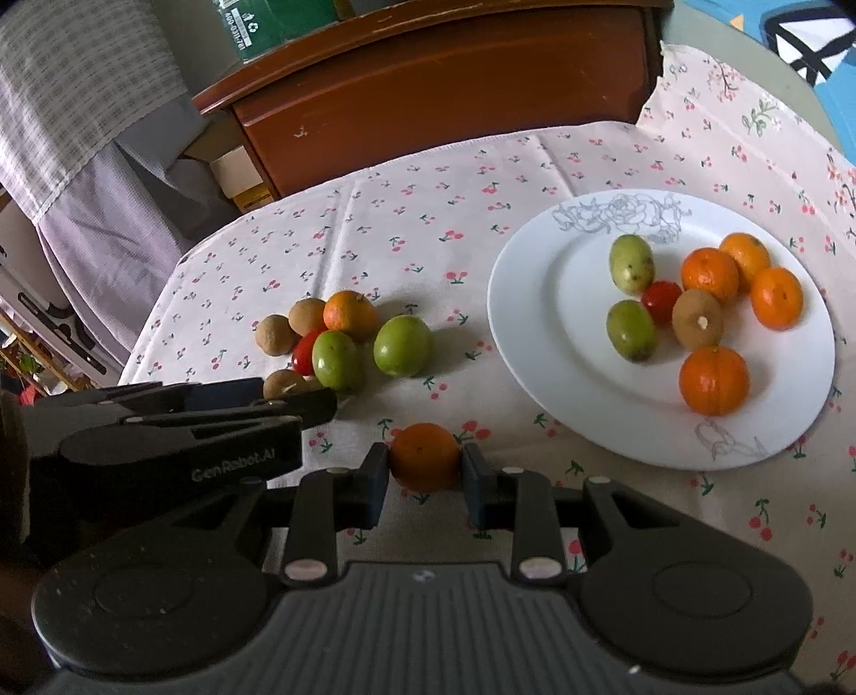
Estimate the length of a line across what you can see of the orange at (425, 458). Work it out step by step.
True span ≈ 2.6 cm
Edge pixels: (425, 423), (425, 494)
Span in pixels = 494 - 423 = 71 px
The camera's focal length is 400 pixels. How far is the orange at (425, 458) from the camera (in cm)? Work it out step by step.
Distance from the camera = focal length × true span / span in pixels = 400 × 2.6 / 71 = 14.6 cm
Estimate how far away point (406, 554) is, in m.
0.156
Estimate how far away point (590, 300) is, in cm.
20.7
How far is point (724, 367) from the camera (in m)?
0.128
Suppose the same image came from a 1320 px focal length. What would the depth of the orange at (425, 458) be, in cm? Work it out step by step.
Distance from the camera = focal length × true span / span in pixels = 1320 × 2.6 / 71 = 48.3 cm
